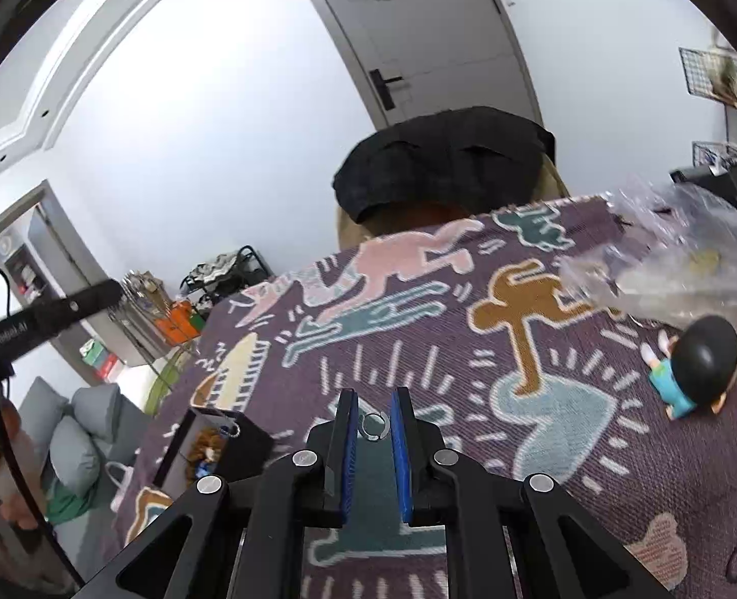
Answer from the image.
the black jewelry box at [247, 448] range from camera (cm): 27.2
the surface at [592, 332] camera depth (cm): 25.0
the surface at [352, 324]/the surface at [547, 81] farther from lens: surface at [547, 81]
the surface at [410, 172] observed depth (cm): 62.0
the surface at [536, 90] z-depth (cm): 117.6
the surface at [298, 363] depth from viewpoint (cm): 39.8
